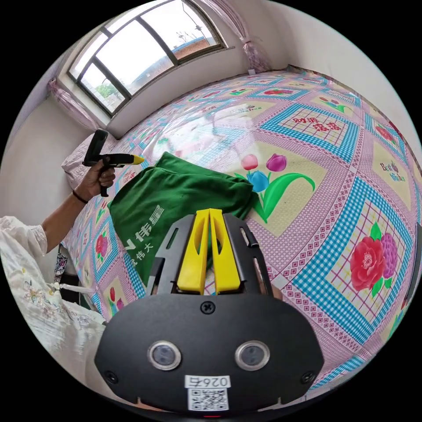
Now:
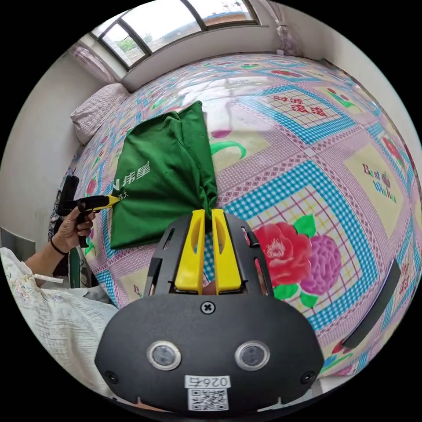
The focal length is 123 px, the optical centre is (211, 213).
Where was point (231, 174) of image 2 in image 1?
[315, 209]
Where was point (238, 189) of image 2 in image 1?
[328, 222]
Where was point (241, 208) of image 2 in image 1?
[337, 239]
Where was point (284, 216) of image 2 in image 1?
[363, 232]
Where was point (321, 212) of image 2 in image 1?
[379, 217]
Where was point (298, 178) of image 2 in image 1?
[358, 196]
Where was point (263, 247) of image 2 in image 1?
[361, 264]
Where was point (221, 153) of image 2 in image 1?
[293, 188]
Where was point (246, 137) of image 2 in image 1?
[304, 166]
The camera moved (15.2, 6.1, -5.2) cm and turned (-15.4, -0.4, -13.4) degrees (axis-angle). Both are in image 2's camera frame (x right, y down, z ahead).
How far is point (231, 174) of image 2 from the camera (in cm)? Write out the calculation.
Match in image 1: (315, 209)
Lens distortion: too large to triangulate
Depth by eye: about 22.2 cm
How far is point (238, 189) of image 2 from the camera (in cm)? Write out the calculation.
Match in image 1: (328, 222)
Lens distortion: too large to triangulate
Depth by eye: about 21.2 cm
